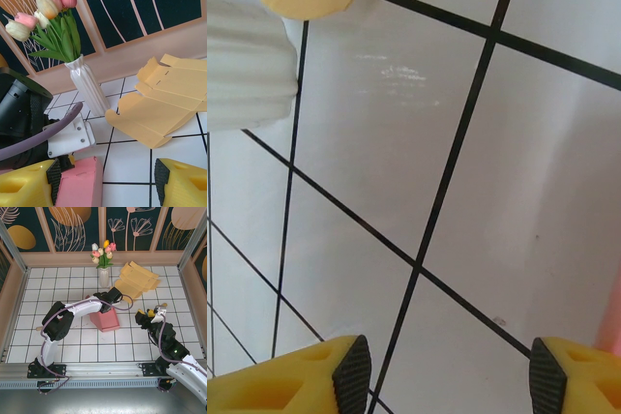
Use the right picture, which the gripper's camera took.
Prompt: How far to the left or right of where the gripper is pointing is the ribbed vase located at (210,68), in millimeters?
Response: left by 100mm

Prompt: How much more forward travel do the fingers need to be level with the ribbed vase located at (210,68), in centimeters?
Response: 10.0cm

